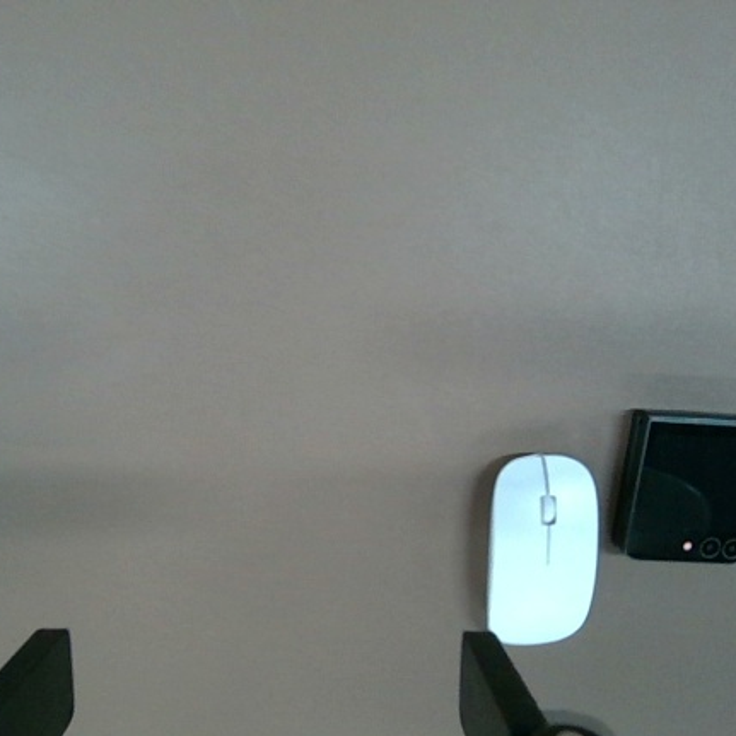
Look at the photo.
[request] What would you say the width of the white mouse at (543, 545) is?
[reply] 2.3 inches.
